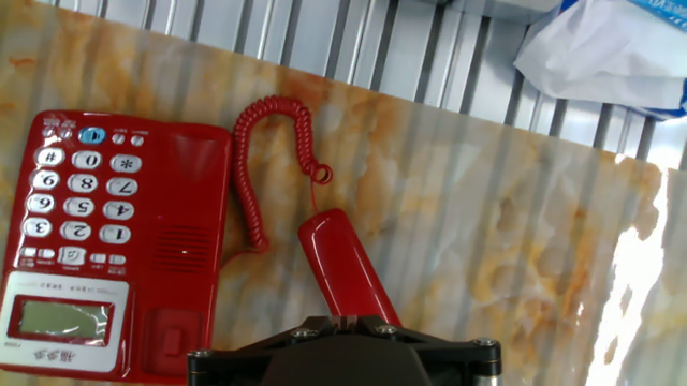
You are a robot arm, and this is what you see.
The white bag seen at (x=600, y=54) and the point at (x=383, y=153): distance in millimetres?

About 183 mm

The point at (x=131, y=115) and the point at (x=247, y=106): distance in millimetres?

About 100 mm

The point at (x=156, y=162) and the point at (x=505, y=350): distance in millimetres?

About 340 mm

